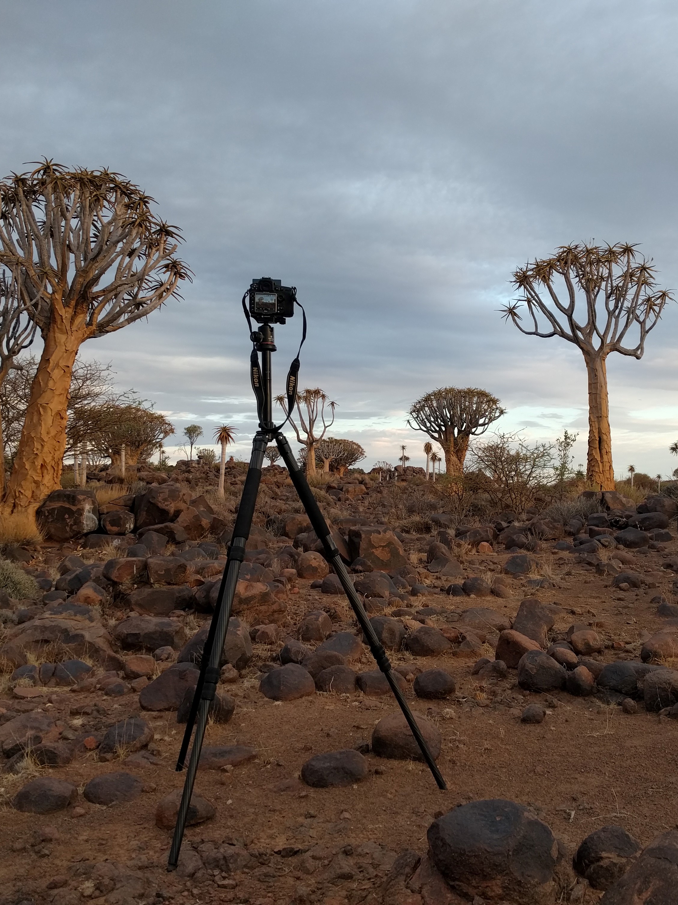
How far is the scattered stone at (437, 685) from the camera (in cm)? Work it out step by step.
Endpoints: (413, 683), (455, 683)
Actual size ≈ 29.5 cm
Size in pixels = 455 - 413 = 42 px
Focal length ≈ 750 px
Distance = focal length · actual size / size in pixels = 750 · 29.5 / 42 = 526.8 cm
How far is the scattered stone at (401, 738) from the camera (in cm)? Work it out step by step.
Endpoints: (371, 734), (441, 740)
Actual size ≈ 38.7 cm
Size in pixels = √((441 - 371)² + (740 - 734)²) = 70 px
Distance = focal length · actual size / size in pixels = 750 · 38.7 / 70 = 414.6 cm
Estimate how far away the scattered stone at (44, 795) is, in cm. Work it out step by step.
Endpoints: (13, 798), (76, 797)
Actual size ≈ 30.3 cm
Size in pixels = √((76 - 13)² + (798 - 797)²) = 63 px
Distance = focal length · actual size / size in pixels = 750 · 30.3 / 63 = 360.7 cm
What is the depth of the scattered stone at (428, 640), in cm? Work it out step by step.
Endpoints: (404, 641), (449, 641)
Actual size ≈ 38.1 cm
Size in pixels = 449 - 404 = 45 px
Distance = focal length · actual size / size in pixels = 750 · 38.1 / 45 = 635.0 cm
